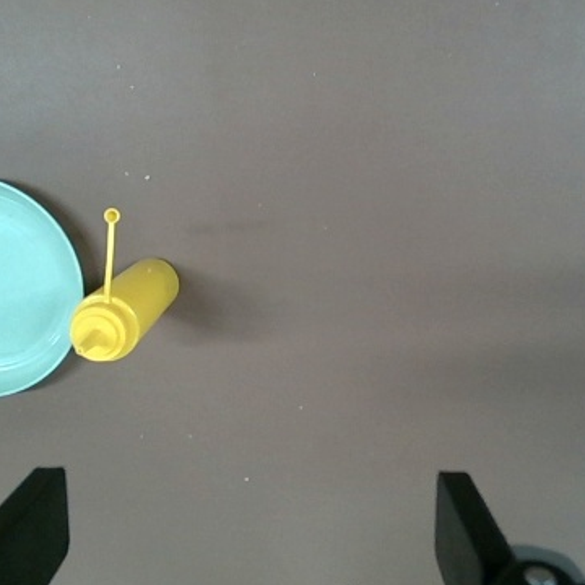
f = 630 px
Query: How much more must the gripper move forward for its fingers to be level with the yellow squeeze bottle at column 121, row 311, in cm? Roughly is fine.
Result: Approximately 25 cm
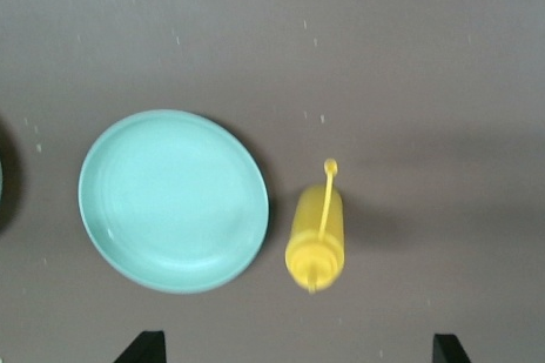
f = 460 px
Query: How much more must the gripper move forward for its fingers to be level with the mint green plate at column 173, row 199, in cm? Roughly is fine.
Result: Approximately 33 cm
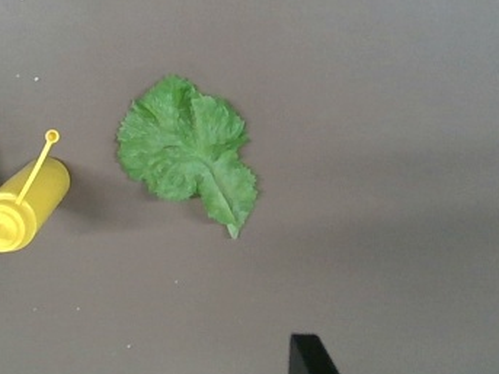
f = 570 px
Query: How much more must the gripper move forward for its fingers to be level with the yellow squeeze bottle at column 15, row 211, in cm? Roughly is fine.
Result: Approximately 25 cm
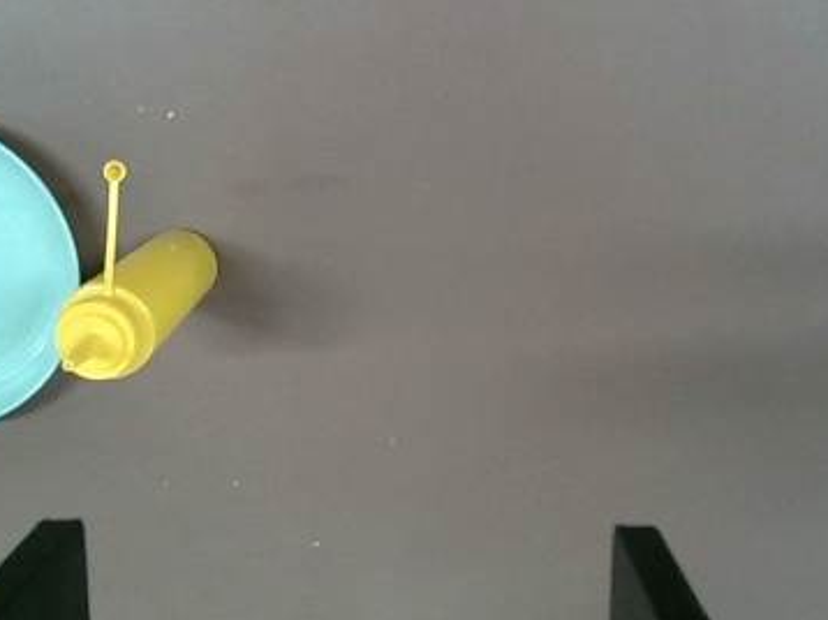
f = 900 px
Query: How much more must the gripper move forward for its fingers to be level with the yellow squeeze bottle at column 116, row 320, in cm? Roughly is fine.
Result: Approximately 25 cm
